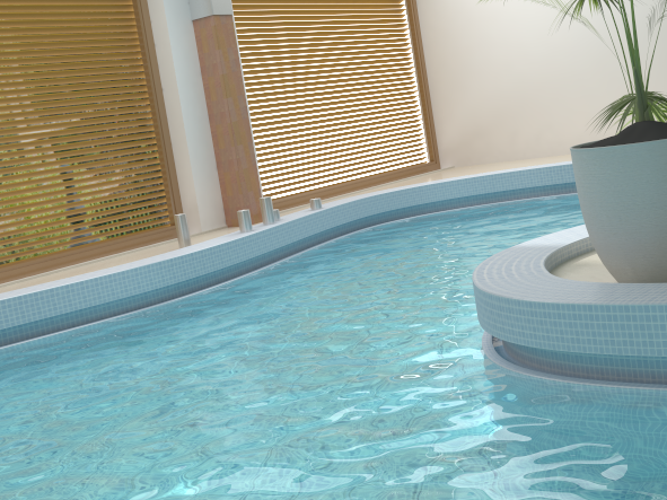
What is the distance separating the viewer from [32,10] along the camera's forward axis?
9.30 metres

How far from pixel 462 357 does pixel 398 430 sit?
3.34 ft

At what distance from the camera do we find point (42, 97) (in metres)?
9.32

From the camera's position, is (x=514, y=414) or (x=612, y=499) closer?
(x=612, y=499)

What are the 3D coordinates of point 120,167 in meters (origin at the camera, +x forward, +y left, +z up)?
(10.06, 2.16, 0.83)

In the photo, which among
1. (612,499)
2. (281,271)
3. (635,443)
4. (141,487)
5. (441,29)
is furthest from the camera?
(441,29)

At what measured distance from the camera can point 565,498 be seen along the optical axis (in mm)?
2972

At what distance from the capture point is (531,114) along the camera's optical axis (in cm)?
1367

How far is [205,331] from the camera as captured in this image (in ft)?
20.9

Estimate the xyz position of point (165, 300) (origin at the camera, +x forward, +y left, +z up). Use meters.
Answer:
(7.88, 1.33, -0.40)

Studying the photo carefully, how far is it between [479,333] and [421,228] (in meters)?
4.88

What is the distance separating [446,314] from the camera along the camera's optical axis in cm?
577

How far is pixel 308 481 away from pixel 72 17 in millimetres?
7393

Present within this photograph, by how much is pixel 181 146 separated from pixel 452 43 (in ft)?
17.8

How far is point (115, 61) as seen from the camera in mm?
10028

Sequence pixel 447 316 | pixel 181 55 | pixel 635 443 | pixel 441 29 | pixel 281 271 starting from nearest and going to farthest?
pixel 635 443, pixel 447 316, pixel 281 271, pixel 181 55, pixel 441 29

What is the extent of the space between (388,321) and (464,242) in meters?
2.90

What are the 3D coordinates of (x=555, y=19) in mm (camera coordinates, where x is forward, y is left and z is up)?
(13199, -2933, 3041)

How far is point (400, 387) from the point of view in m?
4.40

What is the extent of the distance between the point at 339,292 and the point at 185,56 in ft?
13.8

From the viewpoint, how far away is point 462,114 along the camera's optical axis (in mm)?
14269

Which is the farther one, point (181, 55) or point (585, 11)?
point (585, 11)

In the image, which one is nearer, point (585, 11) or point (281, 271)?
point (281, 271)
